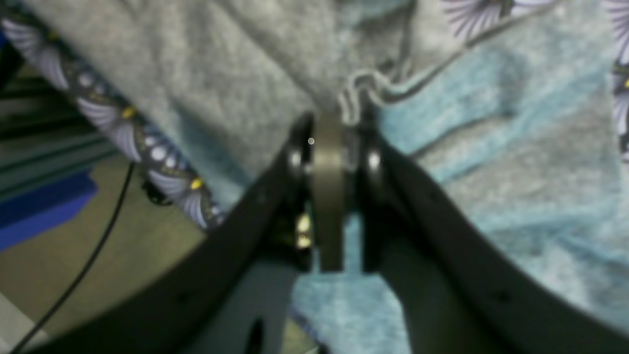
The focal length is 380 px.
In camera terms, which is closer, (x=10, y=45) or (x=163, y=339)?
(x=163, y=339)

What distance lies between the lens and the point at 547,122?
4.54 inches

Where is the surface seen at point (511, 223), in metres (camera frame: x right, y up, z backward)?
(0.066, -0.015, -0.121)

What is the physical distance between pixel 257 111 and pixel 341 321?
0.264 ft

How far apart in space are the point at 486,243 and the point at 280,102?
0.260ft

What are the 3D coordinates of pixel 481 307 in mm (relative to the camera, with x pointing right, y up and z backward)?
(25, -19, -54)

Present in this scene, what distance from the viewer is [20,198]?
0.943 feet

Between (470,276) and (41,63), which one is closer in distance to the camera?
(470,276)

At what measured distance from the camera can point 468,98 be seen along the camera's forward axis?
0.380ft

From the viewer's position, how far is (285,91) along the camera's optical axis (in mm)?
123

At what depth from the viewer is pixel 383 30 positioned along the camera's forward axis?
0.116m

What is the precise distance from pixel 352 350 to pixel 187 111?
0.347 feet

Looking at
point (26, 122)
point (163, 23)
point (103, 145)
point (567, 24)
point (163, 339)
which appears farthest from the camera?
point (103, 145)

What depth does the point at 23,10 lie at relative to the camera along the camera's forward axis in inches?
5.94

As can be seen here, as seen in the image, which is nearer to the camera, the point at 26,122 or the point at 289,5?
the point at 289,5

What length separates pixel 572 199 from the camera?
0.379 feet

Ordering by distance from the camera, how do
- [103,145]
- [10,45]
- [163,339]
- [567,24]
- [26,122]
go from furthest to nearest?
[103,145] > [26,122] > [10,45] > [567,24] > [163,339]

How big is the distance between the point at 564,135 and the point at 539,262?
1.78 inches

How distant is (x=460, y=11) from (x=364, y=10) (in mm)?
39

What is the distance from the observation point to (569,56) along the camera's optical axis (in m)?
0.108

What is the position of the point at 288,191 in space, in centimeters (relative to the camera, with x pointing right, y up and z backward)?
(-0.6, -0.3, -8.8)

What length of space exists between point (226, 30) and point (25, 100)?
0.683 feet

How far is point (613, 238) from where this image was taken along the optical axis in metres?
0.119
